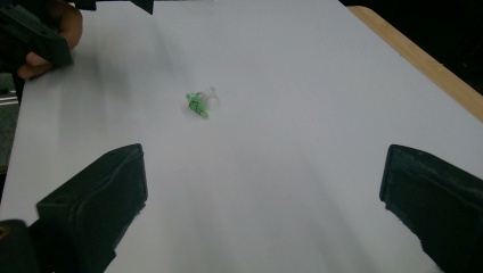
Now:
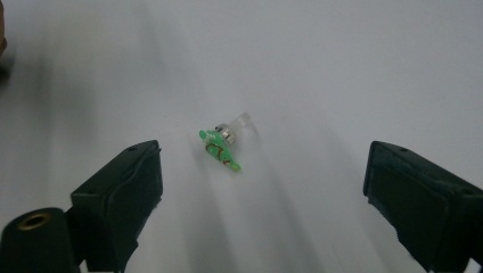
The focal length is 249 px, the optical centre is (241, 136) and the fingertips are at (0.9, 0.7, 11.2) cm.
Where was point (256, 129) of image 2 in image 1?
[219, 96]
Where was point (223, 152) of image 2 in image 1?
[199, 105]
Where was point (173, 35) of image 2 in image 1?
[174, 44]
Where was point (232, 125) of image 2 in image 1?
[205, 93]
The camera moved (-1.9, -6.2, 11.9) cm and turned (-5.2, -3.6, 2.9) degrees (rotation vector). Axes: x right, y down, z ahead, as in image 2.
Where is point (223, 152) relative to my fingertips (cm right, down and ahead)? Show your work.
Match in image 1: (199, 105)
Lens distortion: small
Without the rotation = (199, 105) rotated by (5.2, 3.6, -2.9) degrees = (212, 84)
Disparity in y = 84 − 152 = -68 px
Pixels from centre = 84 − 136 = -52 px
Depth = (focal length × move down − pixels from centre × move ahead) ÷ disparity = (249 × (-6.2) − (-52) × 11.9) ÷ (-68) = (-1543.8 − (-618.8)) ÷ (-68) = -925 ÷ (-68) = 13.6 cm
Right of the camera = (x − centre x) × depth ÷ focal length = (223 − 241) × 13.6 ÷ 249 = -1.0 cm
Down from the camera = (y − centre y) × depth ÷ focal length = (152 − 136) × 13.6 ÷ 249 = 0.9 cm
From the fingertips = (right, down, depth) − fingertips = (-1.0, 0.9, 13.6) − (0.9, 0.7, 11.2) = (-1.9, 0.2, 2.4) cm
Between the fingers? no
